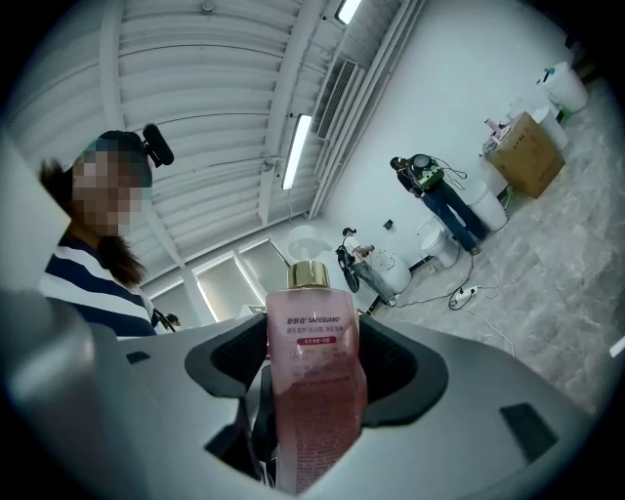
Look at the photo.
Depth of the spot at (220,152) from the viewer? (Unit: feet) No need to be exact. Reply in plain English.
Measured from the camera, the spot at (220,152) is 5 ft away.

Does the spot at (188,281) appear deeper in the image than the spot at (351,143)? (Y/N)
N

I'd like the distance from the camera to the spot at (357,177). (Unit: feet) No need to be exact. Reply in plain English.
The z-distance from the camera to the spot at (357,177) is 9 ft.

